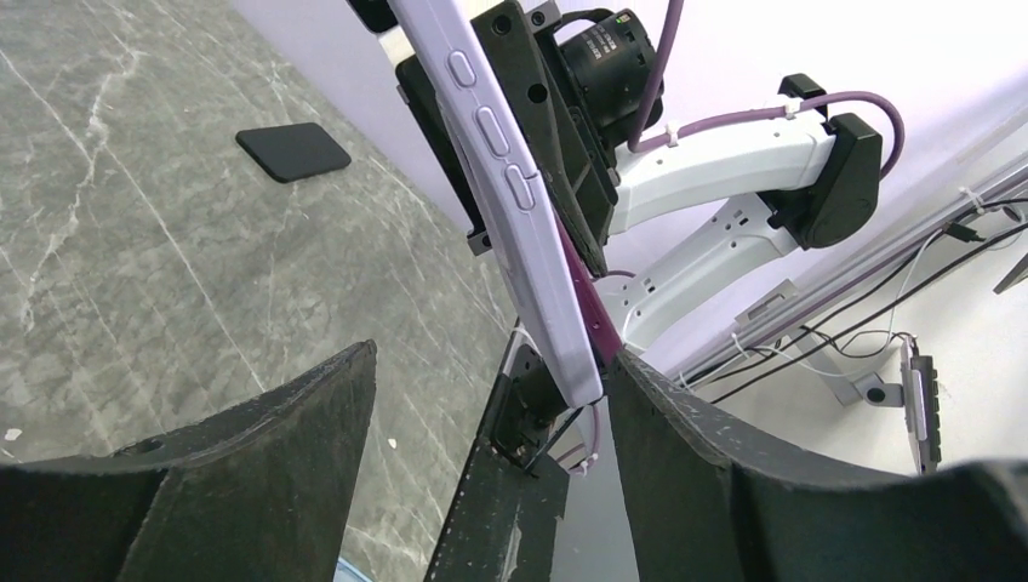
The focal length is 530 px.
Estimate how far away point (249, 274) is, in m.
0.45
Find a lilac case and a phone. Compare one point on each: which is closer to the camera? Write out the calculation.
Lilac case: pixel (490, 146), depth ≈ 11.4 cm
Phone: pixel (293, 150), depth ≈ 60.5 cm
Depths: 11.4 < 60.5
Closer to the camera: lilac case
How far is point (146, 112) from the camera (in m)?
0.48
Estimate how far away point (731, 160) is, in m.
0.38
